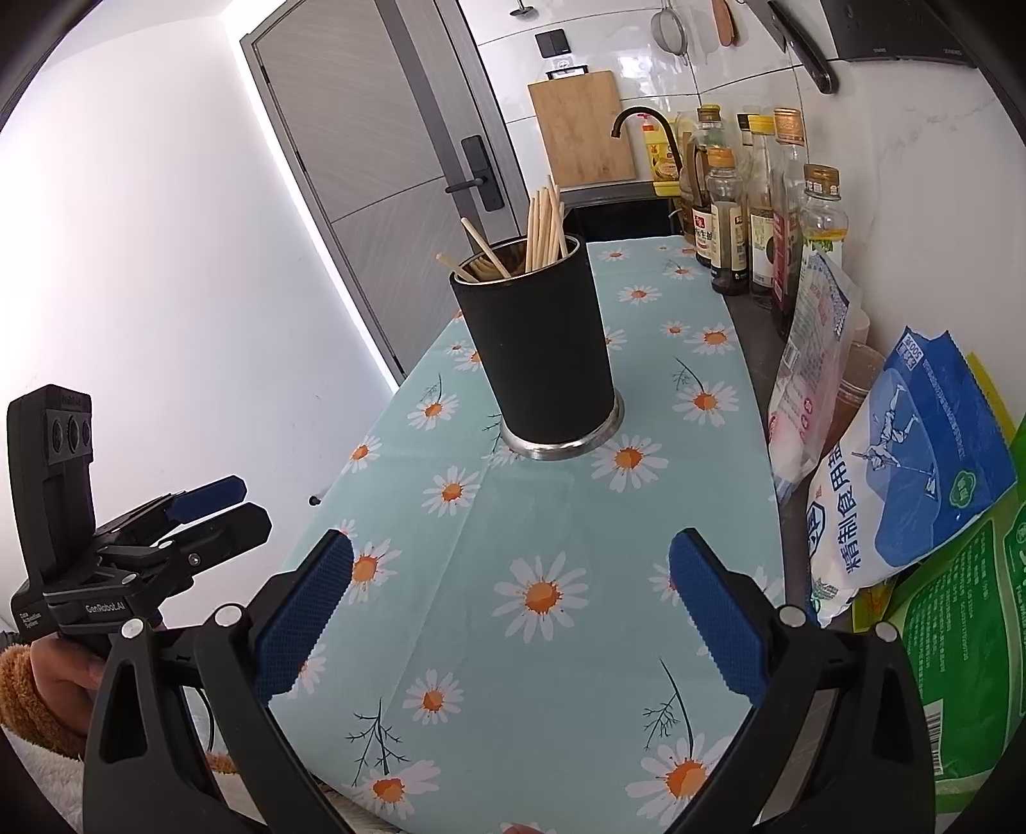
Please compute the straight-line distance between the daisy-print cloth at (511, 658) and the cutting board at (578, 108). 1.249 m.
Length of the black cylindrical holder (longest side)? 0.194 m.
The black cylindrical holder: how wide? 0.098 m.
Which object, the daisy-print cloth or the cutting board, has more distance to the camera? The cutting board.
